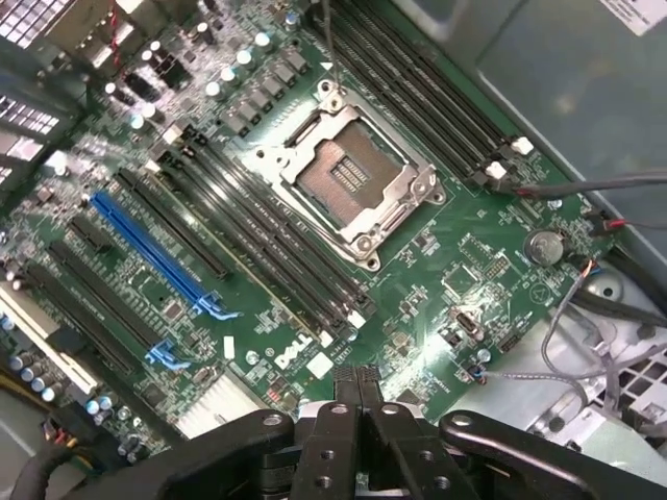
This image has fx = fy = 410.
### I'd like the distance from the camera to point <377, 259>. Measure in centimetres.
24.7 cm

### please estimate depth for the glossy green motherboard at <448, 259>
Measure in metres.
0.248 m

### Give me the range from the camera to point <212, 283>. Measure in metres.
0.252 m

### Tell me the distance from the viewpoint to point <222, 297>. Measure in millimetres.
252 mm

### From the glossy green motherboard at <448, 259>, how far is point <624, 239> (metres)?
0.110 m

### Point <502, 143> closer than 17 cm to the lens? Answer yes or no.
no

